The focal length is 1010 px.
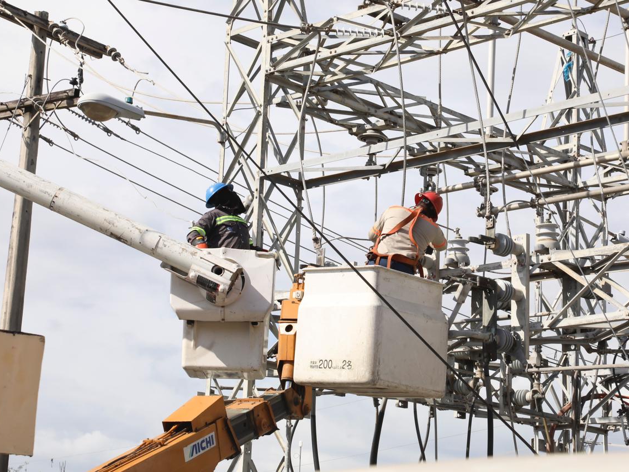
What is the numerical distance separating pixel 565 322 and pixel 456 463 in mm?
10841

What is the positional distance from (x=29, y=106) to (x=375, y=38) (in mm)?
5745

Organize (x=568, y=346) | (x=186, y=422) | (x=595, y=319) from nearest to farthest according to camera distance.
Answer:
(x=186, y=422) < (x=595, y=319) < (x=568, y=346)

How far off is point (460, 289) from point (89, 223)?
527cm

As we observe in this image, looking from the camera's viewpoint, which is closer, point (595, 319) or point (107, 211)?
point (107, 211)

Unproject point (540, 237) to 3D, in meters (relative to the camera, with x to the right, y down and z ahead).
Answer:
(3.38, 0.02, 15.07)

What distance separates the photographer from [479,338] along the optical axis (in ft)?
39.4

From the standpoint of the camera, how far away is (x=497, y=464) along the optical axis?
9.29 ft

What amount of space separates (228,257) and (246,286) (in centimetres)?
30

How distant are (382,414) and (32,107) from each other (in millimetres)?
7552

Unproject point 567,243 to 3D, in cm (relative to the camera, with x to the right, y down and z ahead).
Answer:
(430, 13, 1717)

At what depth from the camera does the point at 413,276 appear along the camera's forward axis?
839 centimetres

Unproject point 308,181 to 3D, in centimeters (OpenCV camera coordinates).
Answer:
(-9, -77, 1425)

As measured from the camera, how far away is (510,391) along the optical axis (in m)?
13.8

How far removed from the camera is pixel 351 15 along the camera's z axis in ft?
42.8

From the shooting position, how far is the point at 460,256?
1453 cm

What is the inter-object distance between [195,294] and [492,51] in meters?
10.3

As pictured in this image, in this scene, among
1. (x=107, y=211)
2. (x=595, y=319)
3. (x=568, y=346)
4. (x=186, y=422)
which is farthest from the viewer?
(x=568, y=346)

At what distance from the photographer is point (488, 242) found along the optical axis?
12586mm

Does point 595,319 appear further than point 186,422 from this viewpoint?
Yes

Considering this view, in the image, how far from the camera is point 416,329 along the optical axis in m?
8.28

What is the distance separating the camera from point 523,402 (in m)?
15.0
